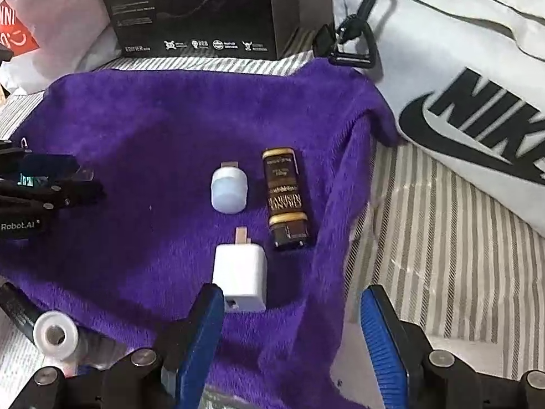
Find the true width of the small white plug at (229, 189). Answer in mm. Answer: ~25 mm
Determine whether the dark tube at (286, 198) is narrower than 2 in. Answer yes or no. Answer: yes
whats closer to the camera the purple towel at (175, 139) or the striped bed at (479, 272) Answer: the striped bed
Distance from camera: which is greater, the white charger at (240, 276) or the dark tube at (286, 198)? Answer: the dark tube
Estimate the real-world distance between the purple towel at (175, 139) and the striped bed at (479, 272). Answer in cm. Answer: ~24.8 cm
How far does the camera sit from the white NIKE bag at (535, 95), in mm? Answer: ~142 mm
